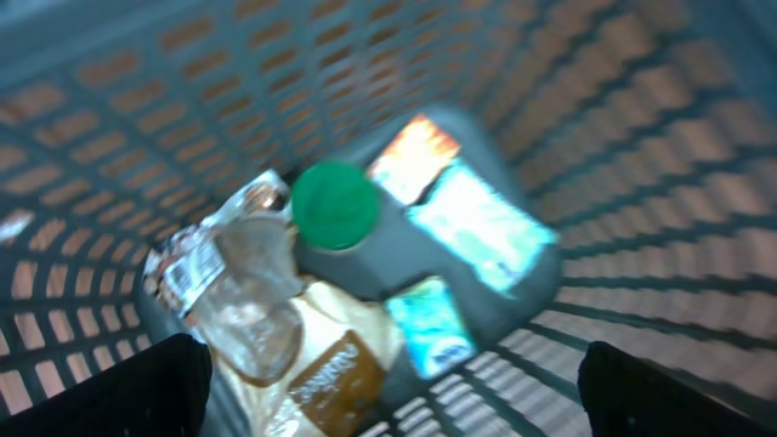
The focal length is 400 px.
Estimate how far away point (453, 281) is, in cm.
37.5
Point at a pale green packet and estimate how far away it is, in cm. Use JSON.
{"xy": [421, 308], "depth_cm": 33.7}
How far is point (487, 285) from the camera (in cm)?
37.6
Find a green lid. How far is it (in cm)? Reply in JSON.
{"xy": [335, 206], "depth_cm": 29.5}
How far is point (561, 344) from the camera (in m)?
0.292
